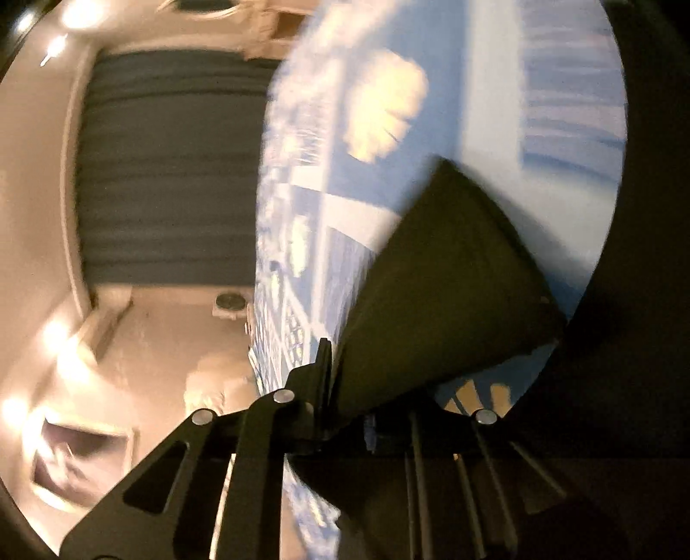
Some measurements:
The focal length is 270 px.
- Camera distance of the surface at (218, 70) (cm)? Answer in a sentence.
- In this image, the depth of the surface at (218, 70) is roughly 194 cm.
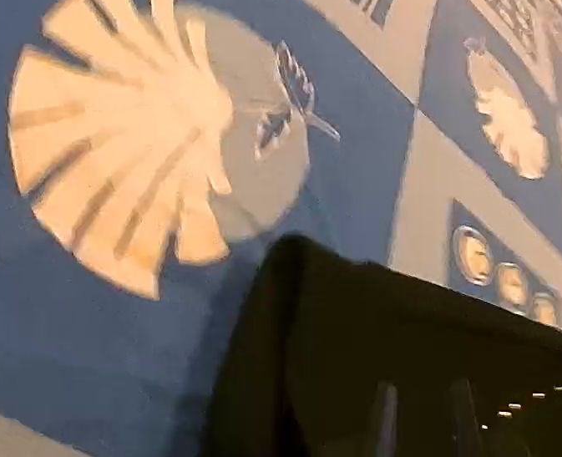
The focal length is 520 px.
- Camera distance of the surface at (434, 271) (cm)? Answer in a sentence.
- In this image, the depth of the surface at (434, 271) is roughly 25 cm.
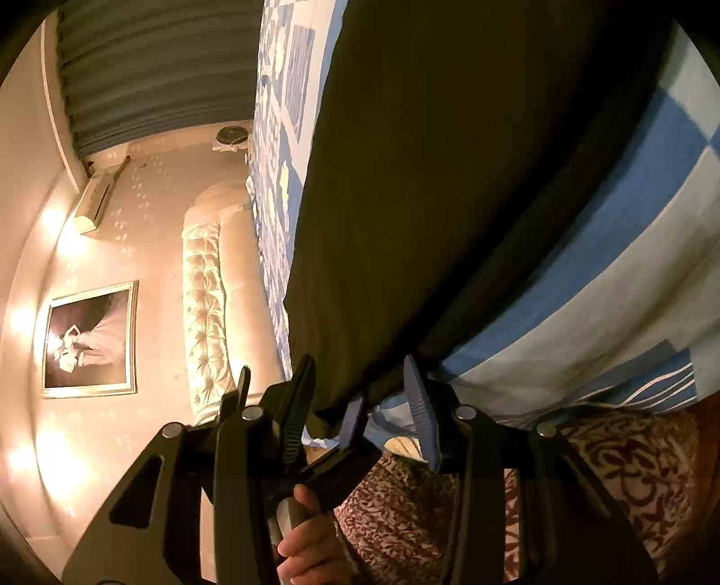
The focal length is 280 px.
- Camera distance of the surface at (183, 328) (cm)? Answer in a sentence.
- In this image, the depth of the surface at (183, 328) is roughly 159 cm.
